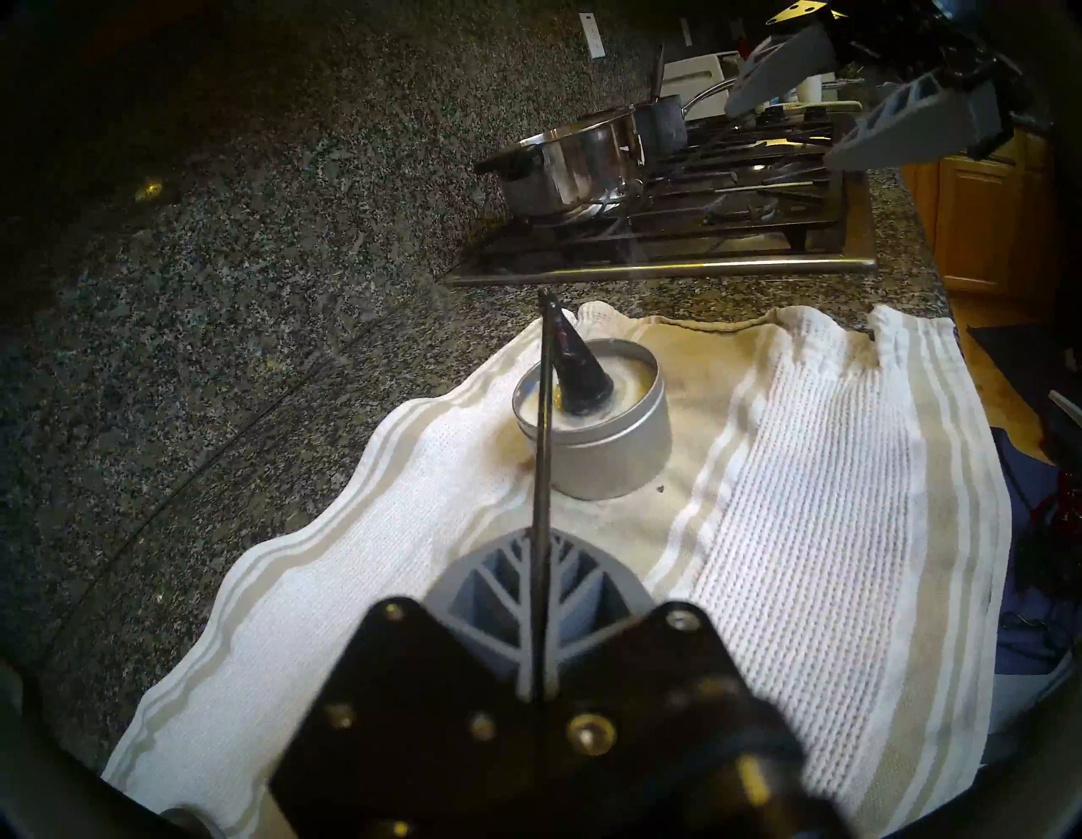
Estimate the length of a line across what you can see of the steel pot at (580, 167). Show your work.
True span ≈ 18.3 cm
Edges: (504, 195), (640, 145)
Span in pixels = √((640 − 504)² + (195 − 145)²) = 145 px
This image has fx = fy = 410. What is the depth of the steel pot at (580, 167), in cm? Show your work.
Depth = focal length × true span ÷ span in pixels = 410 × 18.3 ÷ 145 = 51.7 cm
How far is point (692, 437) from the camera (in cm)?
23.0
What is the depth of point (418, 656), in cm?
6.8
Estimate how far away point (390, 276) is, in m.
0.570
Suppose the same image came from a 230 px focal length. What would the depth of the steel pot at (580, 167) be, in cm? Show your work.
Depth = focal length × true span ÷ span in pixels = 230 × 18.3 ÷ 145 = 29.0 cm
